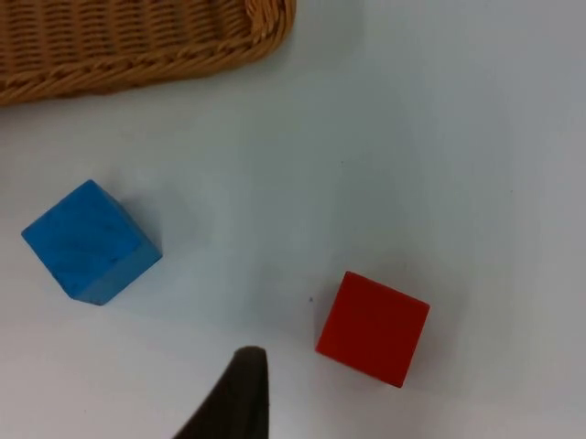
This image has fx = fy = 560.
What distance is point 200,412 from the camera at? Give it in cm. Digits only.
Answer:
8.5
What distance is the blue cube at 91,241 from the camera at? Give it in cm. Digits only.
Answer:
31.0
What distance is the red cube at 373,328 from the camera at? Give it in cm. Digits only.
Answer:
29.0
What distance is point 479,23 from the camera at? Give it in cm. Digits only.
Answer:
38.7
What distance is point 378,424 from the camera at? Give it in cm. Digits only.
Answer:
33.0
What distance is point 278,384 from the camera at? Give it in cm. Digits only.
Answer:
33.8
